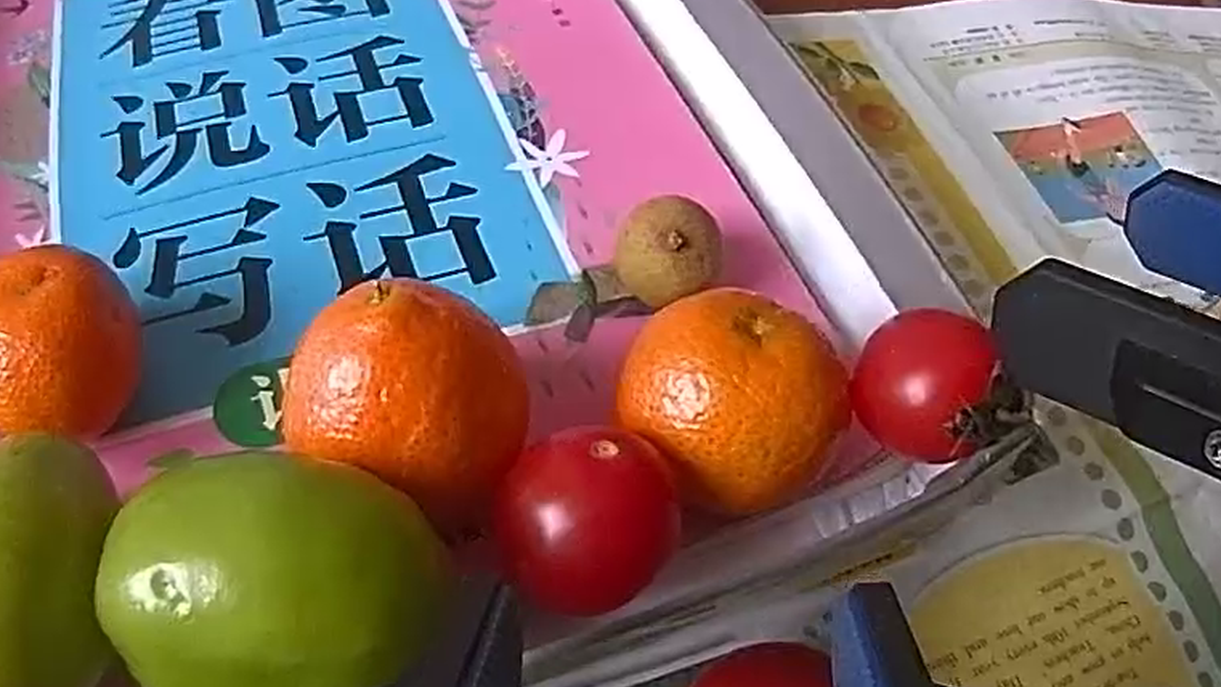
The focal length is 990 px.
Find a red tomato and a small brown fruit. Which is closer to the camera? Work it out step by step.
Red tomato: at (586, 511), depth ≈ 15.2 cm
Small brown fruit: at (666, 243), depth ≈ 20.1 cm
Depths: 15.2 < 20.1
Answer: red tomato
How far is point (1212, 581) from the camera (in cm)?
21.7
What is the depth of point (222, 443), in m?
0.18
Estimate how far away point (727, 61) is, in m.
0.25
